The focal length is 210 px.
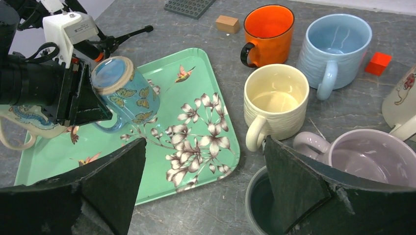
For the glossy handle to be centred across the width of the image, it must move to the left.
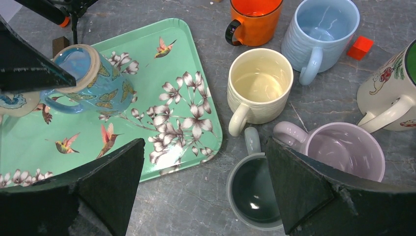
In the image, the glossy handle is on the right.
